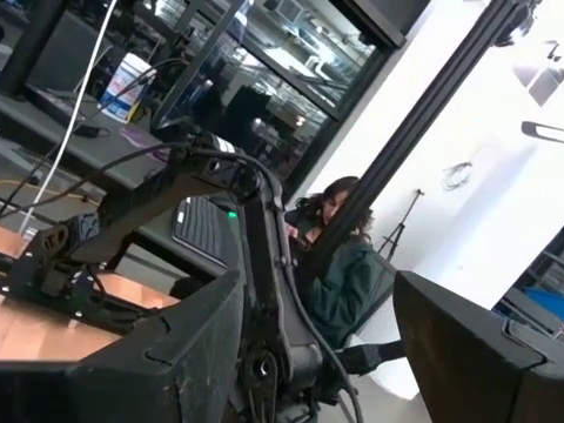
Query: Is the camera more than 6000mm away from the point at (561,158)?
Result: nope
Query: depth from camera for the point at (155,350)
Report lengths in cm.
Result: Approximately 6.0cm.
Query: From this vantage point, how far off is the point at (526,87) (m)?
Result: Close to 2.918m.
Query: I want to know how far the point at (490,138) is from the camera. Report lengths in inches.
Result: It's 121.2in away.
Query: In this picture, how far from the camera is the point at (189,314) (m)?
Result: Around 0.074m.
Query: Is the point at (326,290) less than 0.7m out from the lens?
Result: nope
